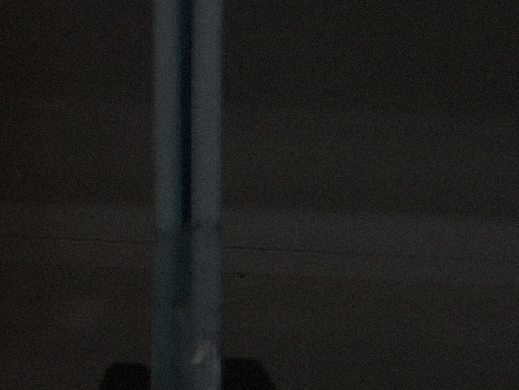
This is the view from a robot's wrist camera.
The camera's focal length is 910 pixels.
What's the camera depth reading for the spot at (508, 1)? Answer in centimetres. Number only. 55.6
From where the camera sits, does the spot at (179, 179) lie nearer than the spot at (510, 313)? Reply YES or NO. YES.
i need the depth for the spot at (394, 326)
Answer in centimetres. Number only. 59.4
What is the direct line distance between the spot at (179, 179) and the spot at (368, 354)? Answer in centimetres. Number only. 47.0
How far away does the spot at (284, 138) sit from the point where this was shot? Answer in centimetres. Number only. 58.7
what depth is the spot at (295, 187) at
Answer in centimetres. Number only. 60.2
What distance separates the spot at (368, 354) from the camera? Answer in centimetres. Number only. 56.0
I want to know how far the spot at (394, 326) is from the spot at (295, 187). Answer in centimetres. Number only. 11.1
